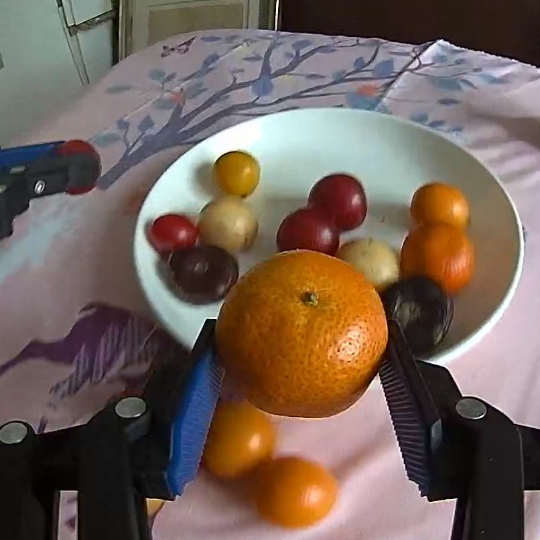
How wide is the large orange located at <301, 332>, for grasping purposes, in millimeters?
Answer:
44 mm.
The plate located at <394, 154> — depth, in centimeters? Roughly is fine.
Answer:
34 cm.
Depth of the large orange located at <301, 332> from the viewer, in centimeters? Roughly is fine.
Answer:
9 cm.
